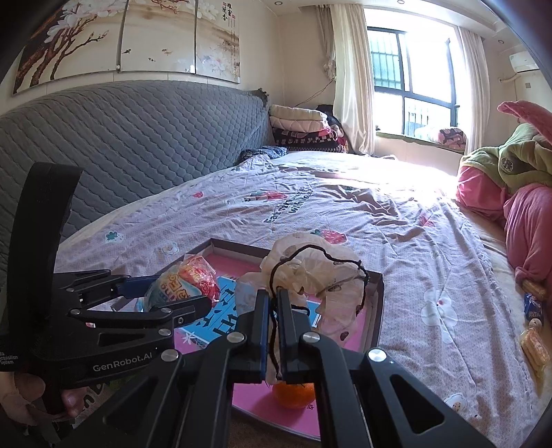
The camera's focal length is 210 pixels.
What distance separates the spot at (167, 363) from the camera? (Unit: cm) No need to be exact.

Around 6 cm.

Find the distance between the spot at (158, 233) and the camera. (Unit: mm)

Around 447 mm.

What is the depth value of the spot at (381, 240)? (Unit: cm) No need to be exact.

Around 39 cm.

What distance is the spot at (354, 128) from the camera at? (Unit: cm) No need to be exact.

Around 210 cm.

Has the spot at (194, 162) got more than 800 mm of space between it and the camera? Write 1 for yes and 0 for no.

1

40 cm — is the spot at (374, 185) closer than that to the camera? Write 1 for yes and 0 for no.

0

